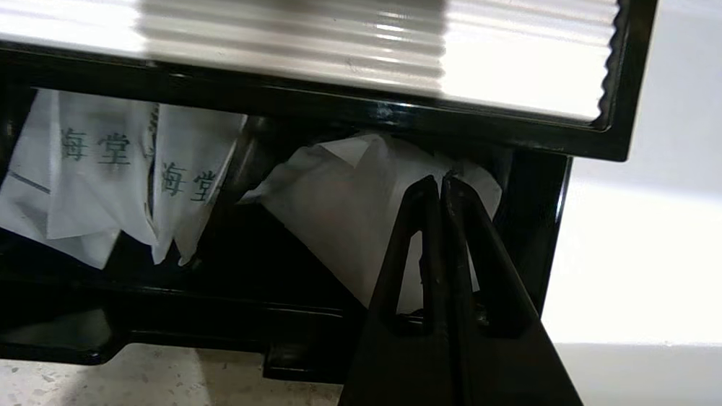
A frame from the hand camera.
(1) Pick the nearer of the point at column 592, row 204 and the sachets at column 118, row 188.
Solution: The sachets at column 118, row 188
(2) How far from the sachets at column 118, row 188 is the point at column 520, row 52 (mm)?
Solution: Approximately 118 mm
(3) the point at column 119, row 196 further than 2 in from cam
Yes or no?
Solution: Yes
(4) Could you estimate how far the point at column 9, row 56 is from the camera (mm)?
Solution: Approximately 111 mm
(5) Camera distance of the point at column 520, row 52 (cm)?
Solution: Approximately 11.7 cm
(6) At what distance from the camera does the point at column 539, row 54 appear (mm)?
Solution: Approximately 117 mm
